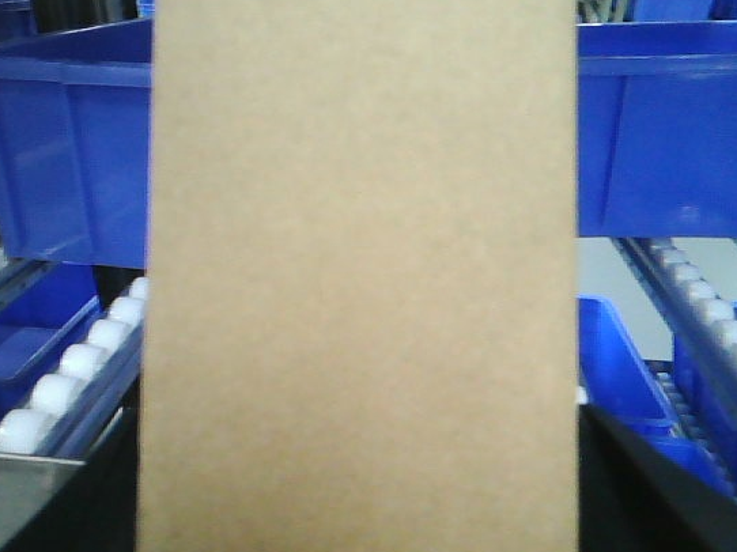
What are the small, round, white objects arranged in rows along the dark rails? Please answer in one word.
Rollers
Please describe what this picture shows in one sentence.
A plain tan object with a cardboard-like surface is held close to the camera, in front of a rack with blue plastic bins and rows of white rollers.
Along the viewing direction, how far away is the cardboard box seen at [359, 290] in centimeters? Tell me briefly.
The camera is 7.7 cm from the cardboard box seen at [359, 290].
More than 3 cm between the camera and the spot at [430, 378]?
Yes
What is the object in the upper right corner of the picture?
It is a blue plastic bin.
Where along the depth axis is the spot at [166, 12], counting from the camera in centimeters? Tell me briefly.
The spot at [166, 12] sits about 7.8 cm away.
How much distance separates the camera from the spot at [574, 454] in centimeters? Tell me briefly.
8.0 cm or so.
